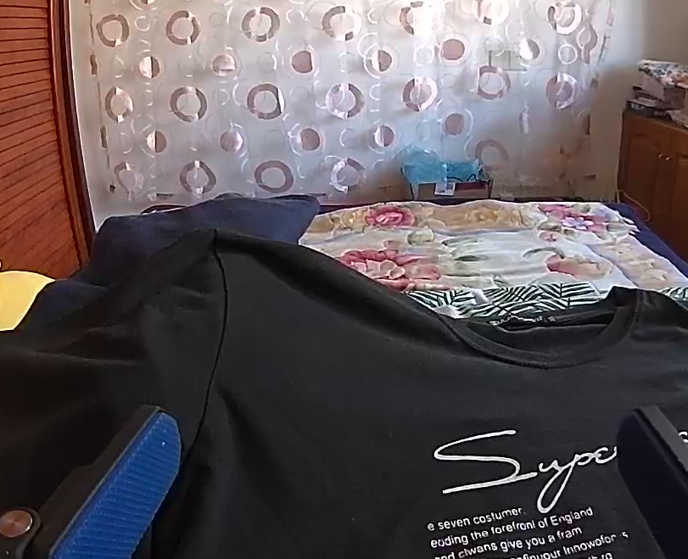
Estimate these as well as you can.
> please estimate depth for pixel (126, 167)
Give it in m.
It's 2.063 meters away.
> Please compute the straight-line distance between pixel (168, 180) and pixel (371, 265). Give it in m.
roughly 1.290 meters
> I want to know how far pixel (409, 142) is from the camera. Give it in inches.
It's 80.9 inches away.
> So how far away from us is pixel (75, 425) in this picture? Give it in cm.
It's about 21.9 centimeters away.
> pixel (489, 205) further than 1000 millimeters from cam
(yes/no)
Yes
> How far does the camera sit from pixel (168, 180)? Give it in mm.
It's roughly 2091 millimeters from the lens.
